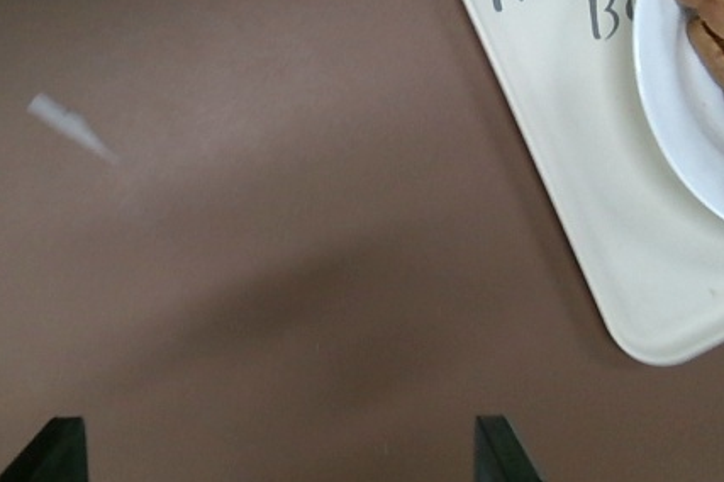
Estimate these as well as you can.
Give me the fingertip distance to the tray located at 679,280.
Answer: 0.289 metres
